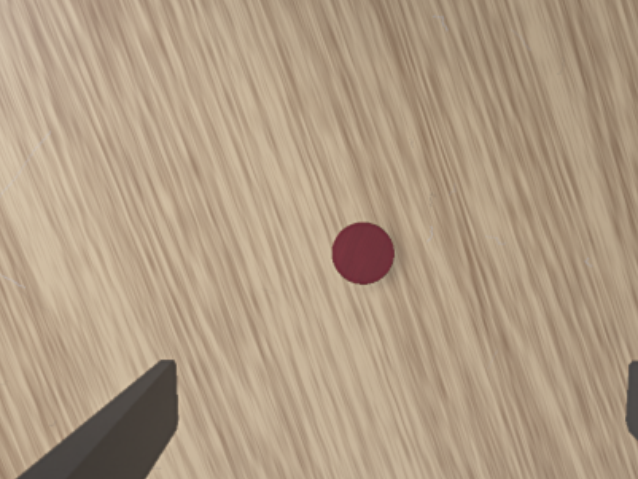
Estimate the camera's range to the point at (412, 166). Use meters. It's roughly 0.254 meters from the lens.
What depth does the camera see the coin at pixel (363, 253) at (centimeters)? I'd estimate 25.7 centimeters.
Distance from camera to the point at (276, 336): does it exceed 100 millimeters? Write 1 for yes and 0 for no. 1
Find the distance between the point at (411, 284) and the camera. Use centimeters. It's 25.9 centimeters away.
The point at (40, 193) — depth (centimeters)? The camera is 26.7 centimeters from the point at (40, 193).
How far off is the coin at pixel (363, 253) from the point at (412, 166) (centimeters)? Approximately 4.1 centimeters.
